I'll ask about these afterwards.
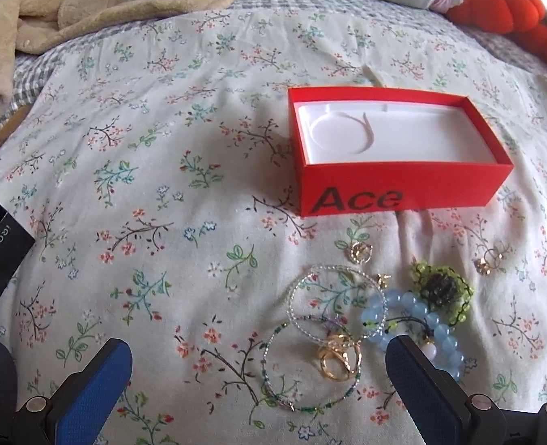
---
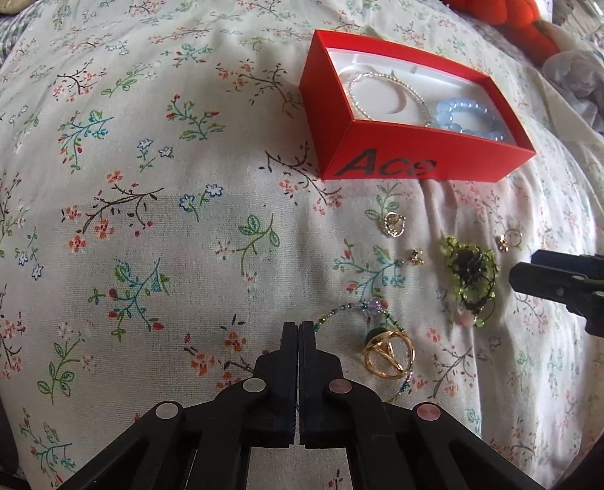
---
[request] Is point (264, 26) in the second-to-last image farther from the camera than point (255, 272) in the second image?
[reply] yes
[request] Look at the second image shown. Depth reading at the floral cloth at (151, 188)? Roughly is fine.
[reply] 13 centimetres
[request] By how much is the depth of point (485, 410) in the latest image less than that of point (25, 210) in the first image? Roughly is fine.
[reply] 10 centimetres
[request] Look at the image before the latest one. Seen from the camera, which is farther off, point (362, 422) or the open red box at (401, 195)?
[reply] the open red box at (401, 195)
